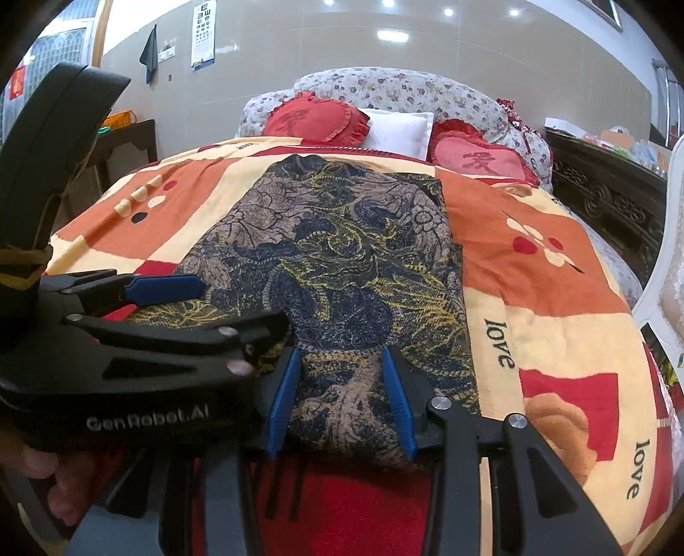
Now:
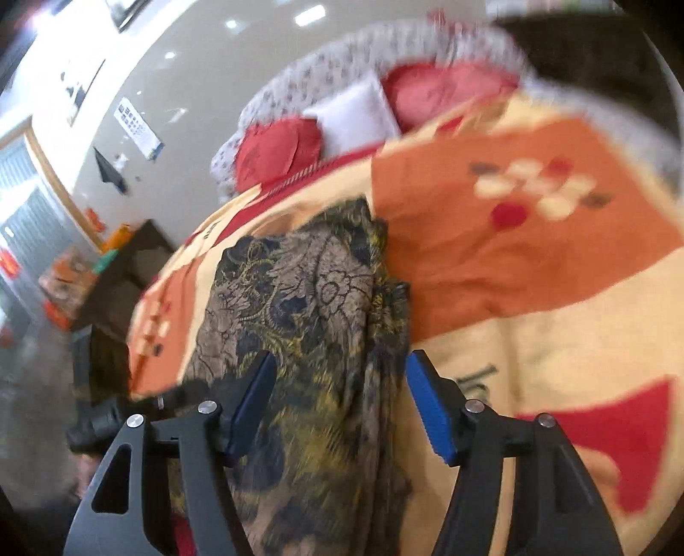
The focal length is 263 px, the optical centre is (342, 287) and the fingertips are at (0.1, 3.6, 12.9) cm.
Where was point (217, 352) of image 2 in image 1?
[263, 226]
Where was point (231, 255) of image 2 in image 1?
[300, 161]
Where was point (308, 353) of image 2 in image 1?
[394, 249]
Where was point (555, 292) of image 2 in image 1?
[540, 304]
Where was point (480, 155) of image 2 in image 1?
[508, 208]
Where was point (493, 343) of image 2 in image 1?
[502, 312]
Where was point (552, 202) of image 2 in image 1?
[551, 254]
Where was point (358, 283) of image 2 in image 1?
[446, 222]
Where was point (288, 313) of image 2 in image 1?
[379, 216]
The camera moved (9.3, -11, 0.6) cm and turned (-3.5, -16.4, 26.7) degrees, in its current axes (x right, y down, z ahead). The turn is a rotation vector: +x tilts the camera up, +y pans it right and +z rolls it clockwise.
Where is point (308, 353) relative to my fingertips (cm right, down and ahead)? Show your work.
Match in image 1: (394, 249)
Lens distortion: small
Without the rotation = (394, 249) rotated by (3.5, 16.4, -26.7) degrees = (447, 189)
Disparity in y = 189 - 353 = -164 px
Pixels from centre = 189 - 287 = -98 px
Depth = (focal length * move down - pixels from centre * move ahead) / disparity = (263 * (-11) - (-98) * 0.6) / (-164) = (-2893 - (-58.8)) / (-164) = -2834.2 / (-164) = 17.3 cm
Right of the camera: about -2.3 cm
Down from the camera: about 4.5 cm
Offset = (right, down, depth) - fingertips = (-2.3, 4.5, 17.3) - (0.1, 3.6, 12.9) = (-2.4, 0.9, 4.4) cm
Between the fingers? no
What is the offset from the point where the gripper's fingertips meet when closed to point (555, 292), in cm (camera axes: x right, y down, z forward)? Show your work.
Match in image 1: (540, 304)
Lens distortion: too large to triangulate
Estimated depth: about 15.0 cm
Right of the camera: about 15.9 cm
Down from the camera: about 0.4 cm
Offset = (right, down, depth) - fingertips = (15.9, 0.4, 15.0) - (0.1, 3.6, 12.9) = (15.8, -3.2, 2.1) cm
Between the fingers? no
